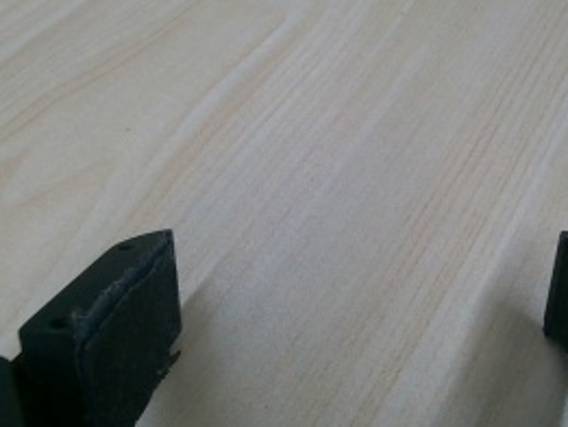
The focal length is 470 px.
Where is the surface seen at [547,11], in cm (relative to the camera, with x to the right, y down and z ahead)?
(8.6, -6.6, 14.9)

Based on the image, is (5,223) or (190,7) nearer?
(5,223)

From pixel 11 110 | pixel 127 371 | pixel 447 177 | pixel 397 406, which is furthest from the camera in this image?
pixel 11 110

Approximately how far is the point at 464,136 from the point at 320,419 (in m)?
0.082

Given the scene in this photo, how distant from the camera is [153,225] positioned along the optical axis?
119 millimetres

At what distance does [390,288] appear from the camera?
10.6 cm

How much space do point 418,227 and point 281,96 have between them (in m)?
0.055

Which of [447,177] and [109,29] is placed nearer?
[447,177]

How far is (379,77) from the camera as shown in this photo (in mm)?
138

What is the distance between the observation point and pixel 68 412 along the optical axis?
0.063 m

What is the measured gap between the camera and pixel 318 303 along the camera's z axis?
0.106 meters

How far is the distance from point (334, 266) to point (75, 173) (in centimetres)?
7.2

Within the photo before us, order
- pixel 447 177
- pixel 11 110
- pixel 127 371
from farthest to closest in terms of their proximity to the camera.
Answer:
pixel 11 110, pixel 447 177, pixel 127 371

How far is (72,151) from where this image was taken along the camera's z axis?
132mm

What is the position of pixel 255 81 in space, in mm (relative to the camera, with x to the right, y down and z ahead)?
(-8, -38, 141)

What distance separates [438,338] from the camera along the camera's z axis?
0.328ft

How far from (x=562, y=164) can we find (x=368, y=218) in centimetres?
5.5

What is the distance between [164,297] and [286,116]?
68mm

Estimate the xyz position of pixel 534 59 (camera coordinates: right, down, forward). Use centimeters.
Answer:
(7.6, -4.7, 13.8)

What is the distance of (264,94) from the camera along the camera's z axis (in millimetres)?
138

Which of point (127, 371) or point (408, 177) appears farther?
point (408, 177)

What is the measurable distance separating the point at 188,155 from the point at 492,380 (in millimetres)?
92

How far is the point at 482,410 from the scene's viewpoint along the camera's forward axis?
0.092 metres
